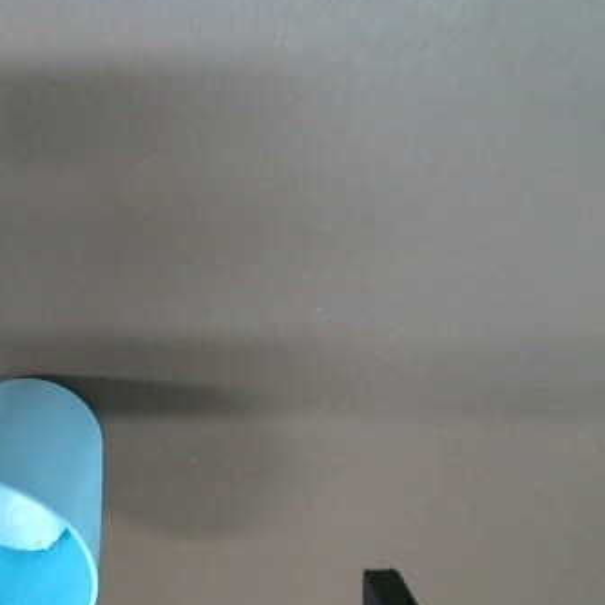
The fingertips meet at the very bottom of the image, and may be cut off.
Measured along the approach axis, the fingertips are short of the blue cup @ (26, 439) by 61 mm.
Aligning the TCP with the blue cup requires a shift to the left.
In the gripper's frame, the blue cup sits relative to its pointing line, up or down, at 17 mm up.
